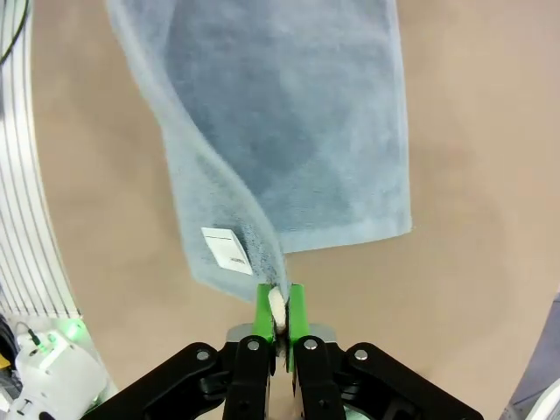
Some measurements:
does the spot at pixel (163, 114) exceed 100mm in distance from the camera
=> yes
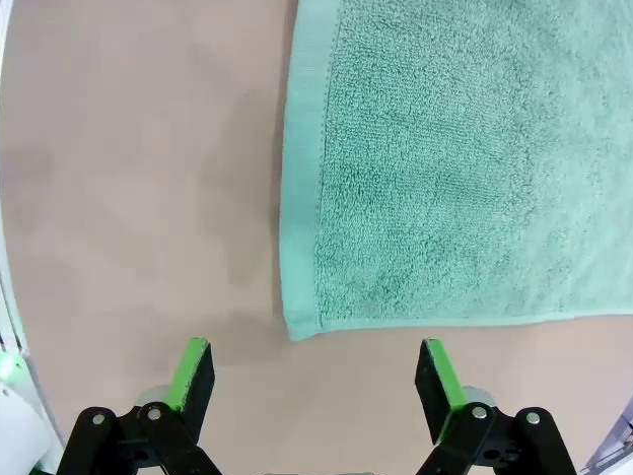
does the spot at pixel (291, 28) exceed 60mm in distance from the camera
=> yes
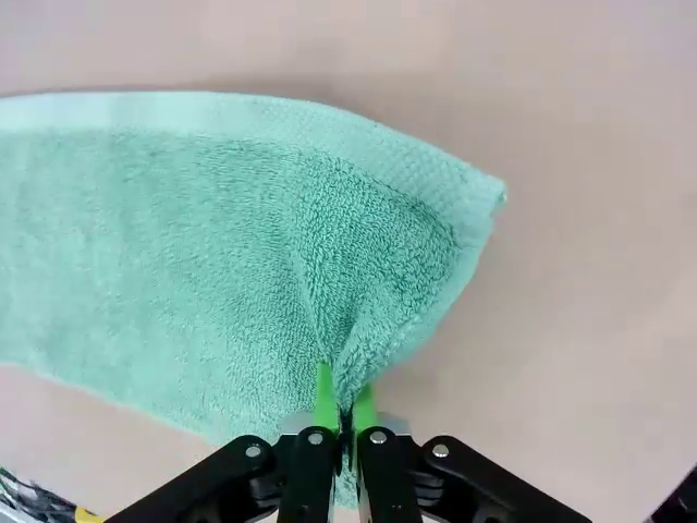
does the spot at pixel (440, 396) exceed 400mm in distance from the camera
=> no
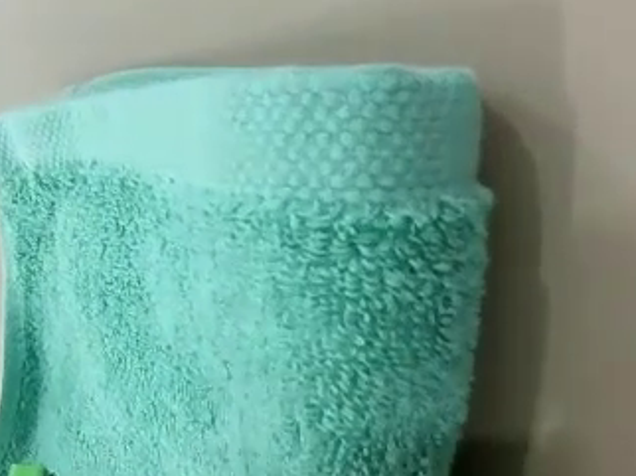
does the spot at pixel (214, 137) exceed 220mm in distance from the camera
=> no
